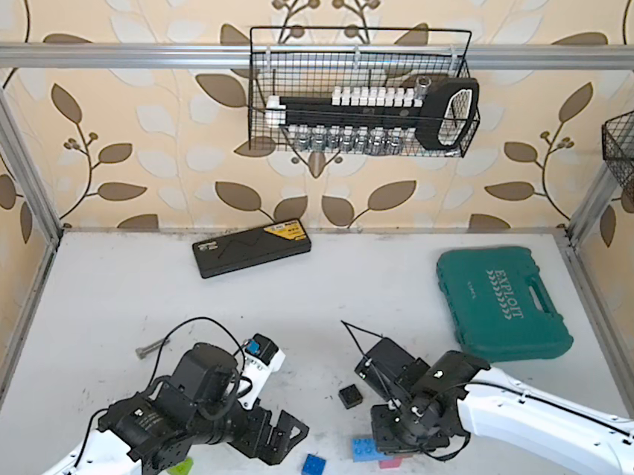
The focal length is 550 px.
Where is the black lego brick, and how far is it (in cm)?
(349, 397), 95.0 cm
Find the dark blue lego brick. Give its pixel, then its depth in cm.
(312, 467), 87.8 cm
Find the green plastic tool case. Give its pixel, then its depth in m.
(499, 301), 1.040 m
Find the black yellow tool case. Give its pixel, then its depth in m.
(228, 252), 1.169 m
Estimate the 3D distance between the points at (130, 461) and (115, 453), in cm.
1.8
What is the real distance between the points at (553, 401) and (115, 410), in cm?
44.0
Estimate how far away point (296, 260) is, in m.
1.18
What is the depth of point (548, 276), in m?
1.15
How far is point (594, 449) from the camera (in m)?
0.48
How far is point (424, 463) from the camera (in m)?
0.90
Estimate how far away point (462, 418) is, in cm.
58.2
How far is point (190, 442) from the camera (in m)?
0.60
